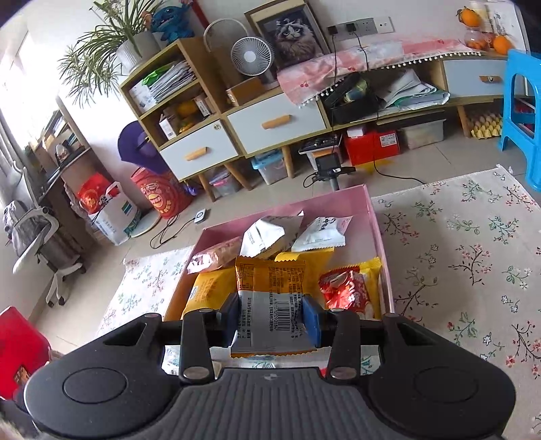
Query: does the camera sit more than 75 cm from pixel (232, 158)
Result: yes
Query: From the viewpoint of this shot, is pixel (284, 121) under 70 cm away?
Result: no
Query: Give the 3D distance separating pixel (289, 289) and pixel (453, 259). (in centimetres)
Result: 20.4 cm
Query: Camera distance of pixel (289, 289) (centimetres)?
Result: 13.7 cm
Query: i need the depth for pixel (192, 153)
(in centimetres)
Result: 107.1 cm
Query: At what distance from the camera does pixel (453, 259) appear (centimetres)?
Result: 22.0 cm
